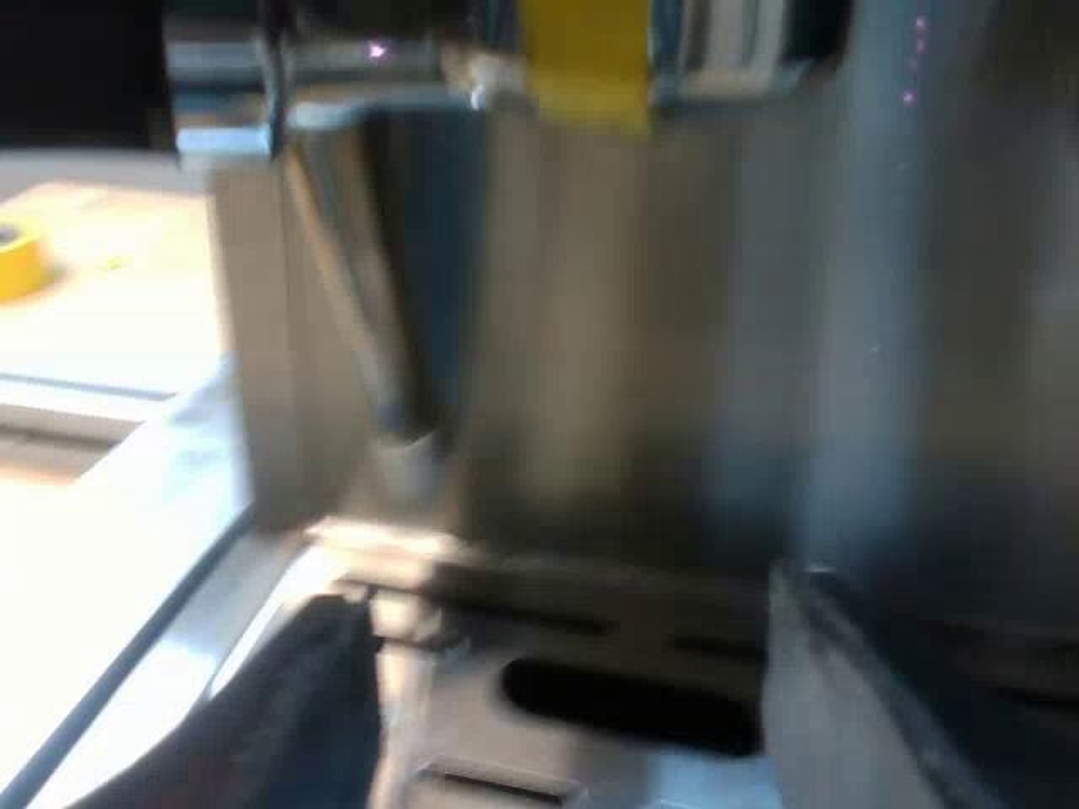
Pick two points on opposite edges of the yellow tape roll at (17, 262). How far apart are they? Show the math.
Actual size ≈ 3.0 cm
Edge pixels: (26, 233), (26, 295)
Size in pixels = 295 - 233 = 62 px
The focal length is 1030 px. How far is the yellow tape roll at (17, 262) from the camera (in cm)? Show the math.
Distance = focal length · actual size / size in pixels = 1030 · 3.0 / 62 = 49.8 cm
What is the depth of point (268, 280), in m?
0.242
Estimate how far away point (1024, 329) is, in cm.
20.5
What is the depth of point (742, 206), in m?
0.205
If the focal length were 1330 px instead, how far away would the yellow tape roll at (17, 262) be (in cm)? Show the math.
Distance = focal length · actual size / size in pixels = 1330 · 3.0 / 62 = 64.4 cm
